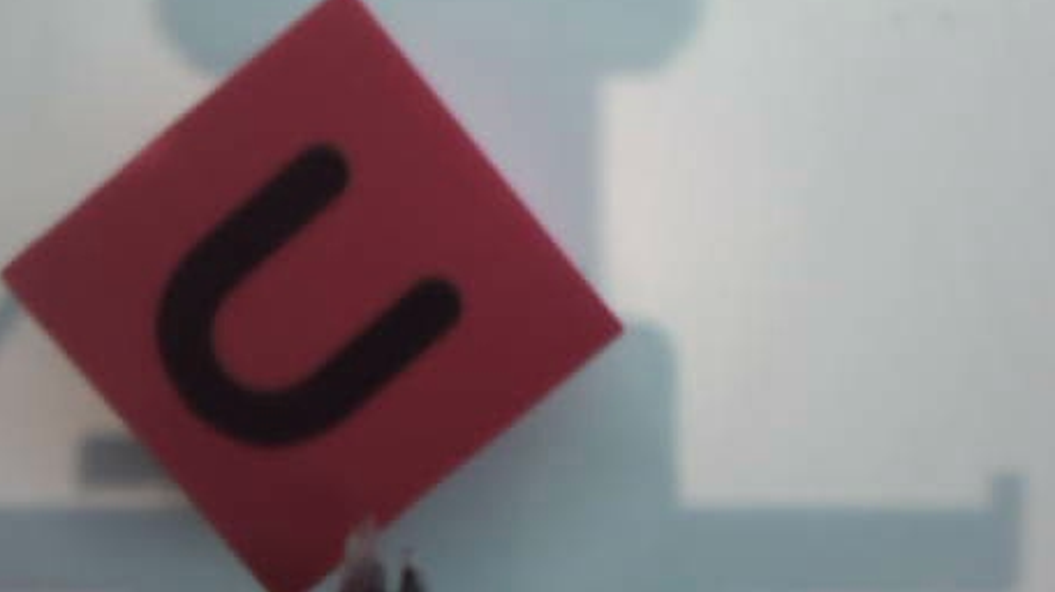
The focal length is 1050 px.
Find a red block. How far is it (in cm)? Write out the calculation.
Pixel: (313, 297)
Opposite edges: (140, 438), (484, 157)
Span in the image = √((484 − 140)² + (438 − 157)²) = 444 px
True span ≈ 5.0 cm
Depth = focal length × true span / span in the image = 1050 × 5.0 / 444 = 11.8 cm
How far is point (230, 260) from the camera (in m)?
0.119
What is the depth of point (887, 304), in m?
0.172
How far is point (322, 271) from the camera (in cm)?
11.9
